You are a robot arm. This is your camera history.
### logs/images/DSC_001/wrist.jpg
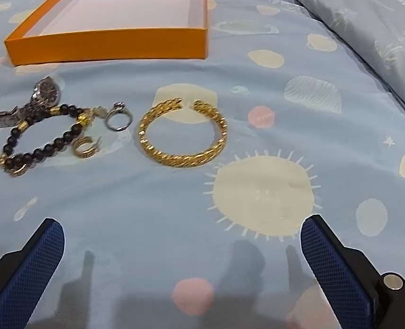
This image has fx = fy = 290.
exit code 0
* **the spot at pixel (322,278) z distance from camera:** 99 mm
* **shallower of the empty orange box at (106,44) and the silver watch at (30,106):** the silver watch
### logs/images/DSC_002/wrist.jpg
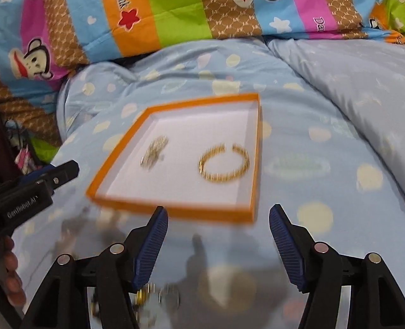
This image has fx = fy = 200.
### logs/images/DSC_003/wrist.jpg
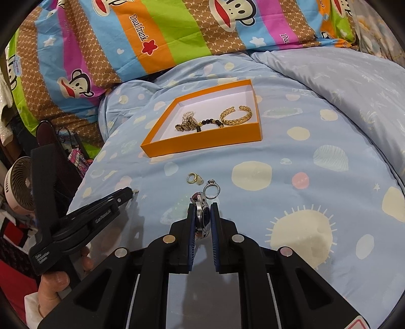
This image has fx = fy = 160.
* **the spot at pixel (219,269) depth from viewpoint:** 65 mm
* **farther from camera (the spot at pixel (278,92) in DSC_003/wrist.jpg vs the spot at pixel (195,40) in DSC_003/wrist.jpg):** the spot at pixel (195,40) in DSC_003/wrist.jpg
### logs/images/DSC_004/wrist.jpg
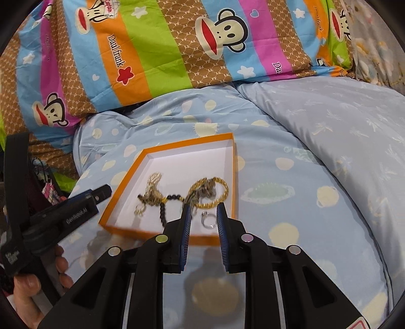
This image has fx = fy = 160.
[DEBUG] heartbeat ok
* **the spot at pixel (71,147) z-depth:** 565 mm
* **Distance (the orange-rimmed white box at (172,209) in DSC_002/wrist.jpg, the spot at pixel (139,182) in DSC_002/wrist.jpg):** 100 mm
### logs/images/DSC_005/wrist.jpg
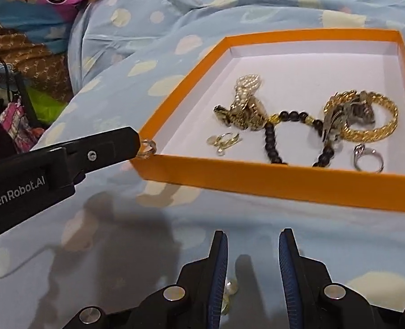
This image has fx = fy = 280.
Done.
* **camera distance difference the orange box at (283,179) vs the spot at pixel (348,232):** 22 mm
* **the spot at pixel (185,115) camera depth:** 269 mm
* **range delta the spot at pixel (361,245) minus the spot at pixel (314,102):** -99 mm
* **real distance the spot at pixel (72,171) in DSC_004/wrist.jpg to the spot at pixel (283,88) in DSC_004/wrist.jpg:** 976 mm
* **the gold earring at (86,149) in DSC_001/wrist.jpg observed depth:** 186 mm
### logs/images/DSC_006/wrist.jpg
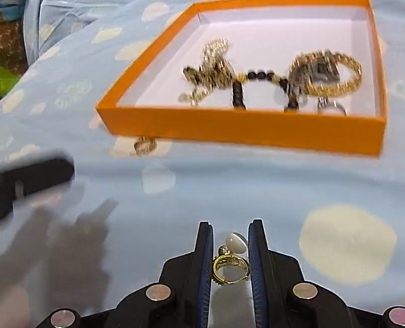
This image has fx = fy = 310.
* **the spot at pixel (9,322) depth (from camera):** 159 mm
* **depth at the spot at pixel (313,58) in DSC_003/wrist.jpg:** 307 mm
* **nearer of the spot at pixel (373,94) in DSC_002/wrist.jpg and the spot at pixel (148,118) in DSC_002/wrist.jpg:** the spot at pixel (373,94) in DSC_002/wrist.jpg
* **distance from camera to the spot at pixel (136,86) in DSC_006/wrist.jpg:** 273 mm
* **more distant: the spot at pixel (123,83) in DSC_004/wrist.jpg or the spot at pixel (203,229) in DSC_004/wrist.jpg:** the spot at pixel (123,83) in DSC_004/wrist.jpg
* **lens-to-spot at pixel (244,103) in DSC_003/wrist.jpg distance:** 297 mm
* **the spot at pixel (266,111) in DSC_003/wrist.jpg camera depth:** 253 mm
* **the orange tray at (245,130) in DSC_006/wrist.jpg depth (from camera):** 191 mm
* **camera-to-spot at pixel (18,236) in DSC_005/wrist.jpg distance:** 255 mm
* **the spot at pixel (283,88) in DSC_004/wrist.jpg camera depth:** 408 mm
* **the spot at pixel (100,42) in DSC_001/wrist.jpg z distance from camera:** 236 mm
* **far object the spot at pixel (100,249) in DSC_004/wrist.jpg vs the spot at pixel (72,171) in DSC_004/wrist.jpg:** the spot at pixel (72,171) in DSC_004/wrist.jpg
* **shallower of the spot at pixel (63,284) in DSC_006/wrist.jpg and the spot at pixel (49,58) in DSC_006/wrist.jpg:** the spot at pixel (63,284) in DSC_006/wrist.jpg
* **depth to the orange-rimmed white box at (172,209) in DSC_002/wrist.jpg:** 174 mm
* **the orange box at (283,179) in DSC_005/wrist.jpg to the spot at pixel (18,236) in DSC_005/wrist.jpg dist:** 283 mm
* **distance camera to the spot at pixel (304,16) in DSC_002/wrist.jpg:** 407 mm
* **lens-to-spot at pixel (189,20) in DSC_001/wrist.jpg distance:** 307 mm
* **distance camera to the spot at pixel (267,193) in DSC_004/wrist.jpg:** 199 mm
